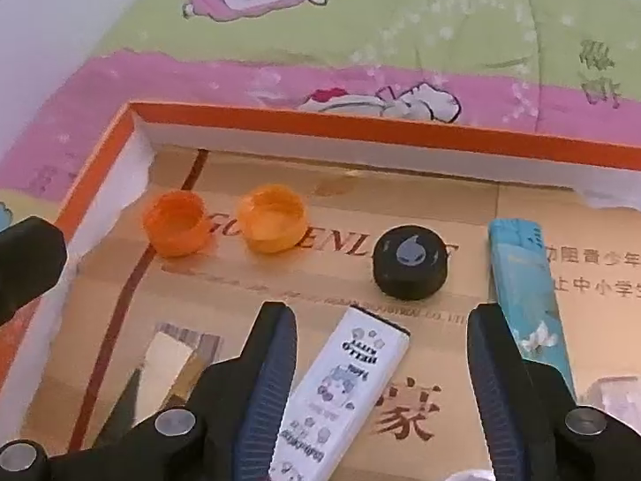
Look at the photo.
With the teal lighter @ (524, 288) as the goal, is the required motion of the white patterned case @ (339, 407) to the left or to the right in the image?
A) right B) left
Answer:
A
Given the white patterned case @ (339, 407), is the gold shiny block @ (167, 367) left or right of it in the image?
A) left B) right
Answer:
A
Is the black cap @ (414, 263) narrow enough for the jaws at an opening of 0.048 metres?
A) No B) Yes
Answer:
B
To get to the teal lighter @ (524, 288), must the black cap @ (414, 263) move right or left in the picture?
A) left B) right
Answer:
B
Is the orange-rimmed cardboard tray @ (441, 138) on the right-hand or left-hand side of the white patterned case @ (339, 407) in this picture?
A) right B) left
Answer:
A
